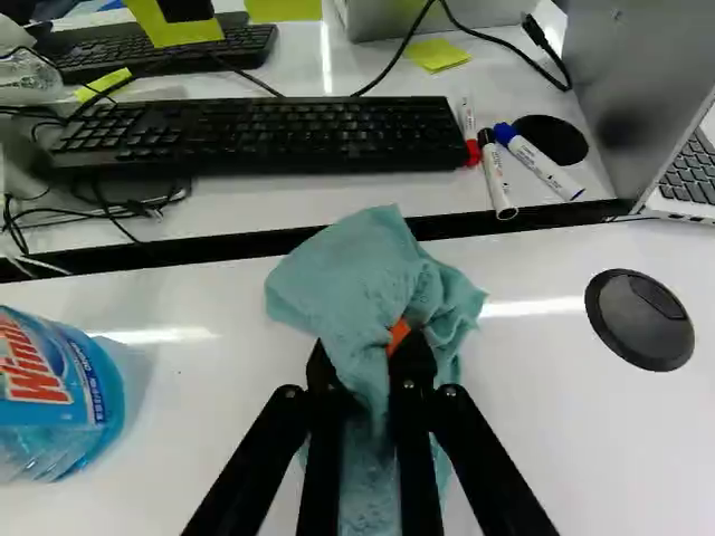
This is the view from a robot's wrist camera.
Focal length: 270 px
Question: distance camera the bunched green towel @ [356, 268]
Measure in millimeters. No need to be exact.
Answer: 120

Question: What is the distance between the camera and the round black cover @ [639, 319]? Measure in millimeters. No need to be exact.
Answer: 216

Question: Compared with the spot at [159, 128], is the spot at [69, 377] closer to the camera?
Answer: Yes.

Question: How far do you reckon the round black cover @ [639, 319] is from the keyboard @ [268, 134]? Measure in millimeters. No need to be exact.
Answer: 381

Question: Can you tell me whether the spot at [581, 97] or the spot at [83, 158] is closer to the camera?
Answer: spot at [83, 158]

